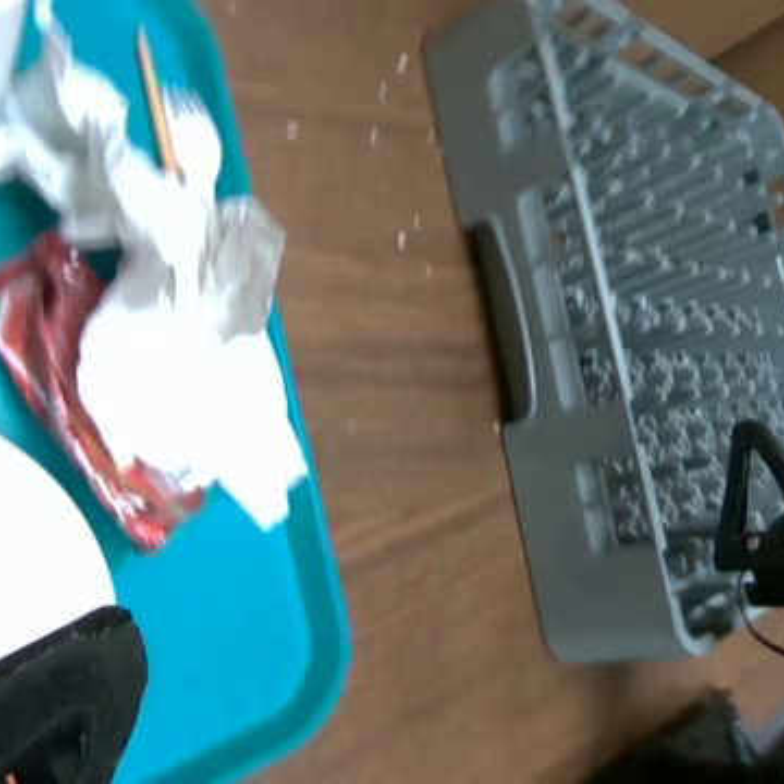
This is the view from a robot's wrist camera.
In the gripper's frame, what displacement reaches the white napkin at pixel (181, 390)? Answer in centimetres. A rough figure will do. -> left 13 centimeters, down 6 centimeters, forward 21 centimeters
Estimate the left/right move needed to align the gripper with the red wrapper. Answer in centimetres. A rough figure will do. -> left 18 centimeters
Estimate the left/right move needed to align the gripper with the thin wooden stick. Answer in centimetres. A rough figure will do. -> left 18 centimeters
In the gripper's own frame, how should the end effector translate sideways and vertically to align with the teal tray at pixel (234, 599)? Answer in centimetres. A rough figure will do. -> left 12 centimeters, down 17 centimeters
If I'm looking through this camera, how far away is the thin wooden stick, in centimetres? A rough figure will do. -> 37 centimeters
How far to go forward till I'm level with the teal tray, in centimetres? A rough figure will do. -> 19 centimeters
